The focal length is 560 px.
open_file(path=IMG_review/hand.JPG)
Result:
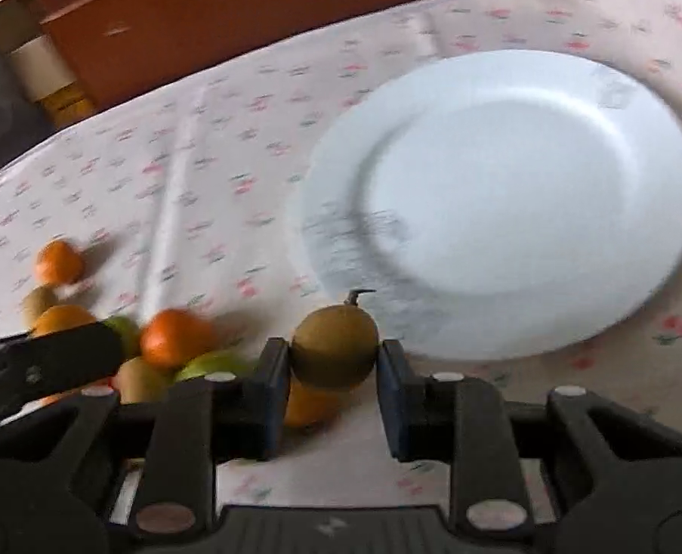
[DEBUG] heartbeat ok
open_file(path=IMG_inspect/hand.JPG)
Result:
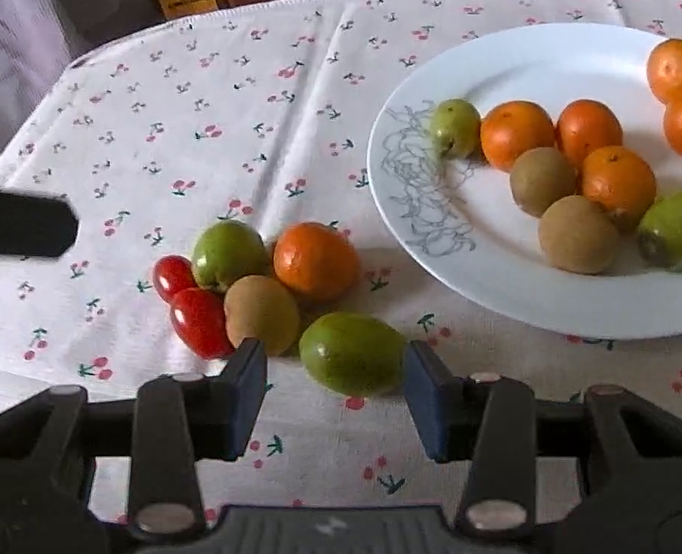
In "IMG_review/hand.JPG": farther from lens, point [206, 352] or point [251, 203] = point [251, 203]
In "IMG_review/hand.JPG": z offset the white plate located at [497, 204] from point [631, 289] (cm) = 5.9
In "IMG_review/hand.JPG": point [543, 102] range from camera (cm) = 29.5
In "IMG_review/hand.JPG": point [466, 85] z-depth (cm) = 31.8
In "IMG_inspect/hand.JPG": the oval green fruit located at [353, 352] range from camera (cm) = 17.2
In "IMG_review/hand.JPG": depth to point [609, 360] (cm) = 20.5
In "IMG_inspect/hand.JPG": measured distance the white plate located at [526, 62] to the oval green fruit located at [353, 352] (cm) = 19.9
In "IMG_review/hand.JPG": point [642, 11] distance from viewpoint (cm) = 29.0
